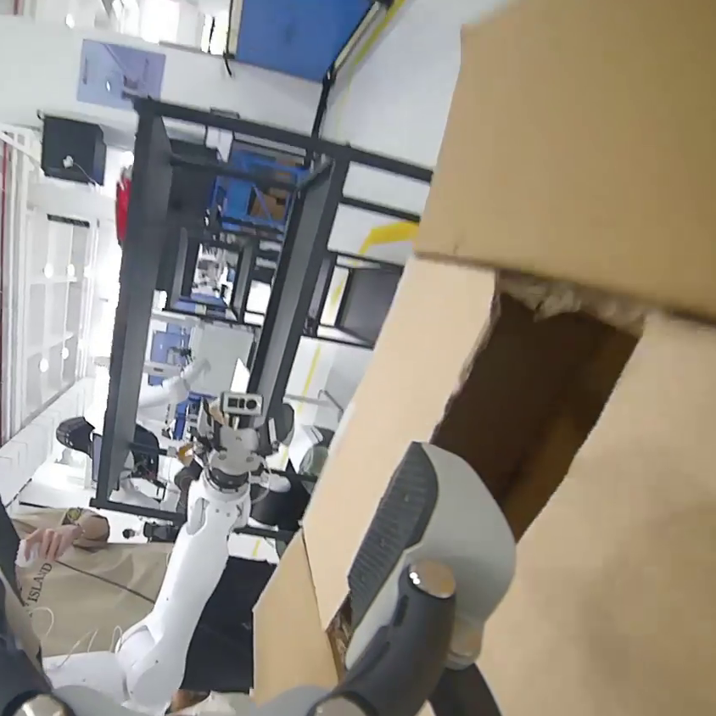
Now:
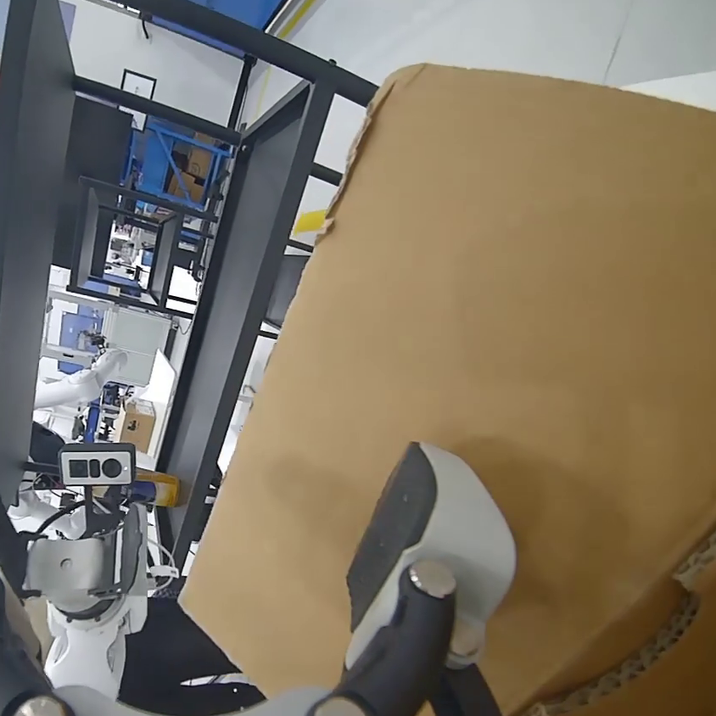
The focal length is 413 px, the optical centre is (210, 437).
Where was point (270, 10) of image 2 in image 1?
[343, 39]
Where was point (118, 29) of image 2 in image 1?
[204, 71]
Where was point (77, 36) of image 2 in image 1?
[168, 83]
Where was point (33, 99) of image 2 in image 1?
[149, 182]
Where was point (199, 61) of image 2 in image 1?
[276, 91]
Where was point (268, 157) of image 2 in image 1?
[314, 203]
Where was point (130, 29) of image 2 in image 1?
[214, 69]
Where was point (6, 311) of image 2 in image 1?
[130, 320]
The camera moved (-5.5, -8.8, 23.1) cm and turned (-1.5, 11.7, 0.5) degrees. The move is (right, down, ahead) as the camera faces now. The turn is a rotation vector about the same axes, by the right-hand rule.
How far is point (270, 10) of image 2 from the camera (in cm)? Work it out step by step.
In image 1: (343, 39)
Lens distortion: too large to triangulate
Depth ≈ 255.3 cm
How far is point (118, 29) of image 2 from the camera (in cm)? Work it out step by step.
In image 1: (204, 71)
Lens distortion: too large to triangulate
Depth ≈ 260.3 cm
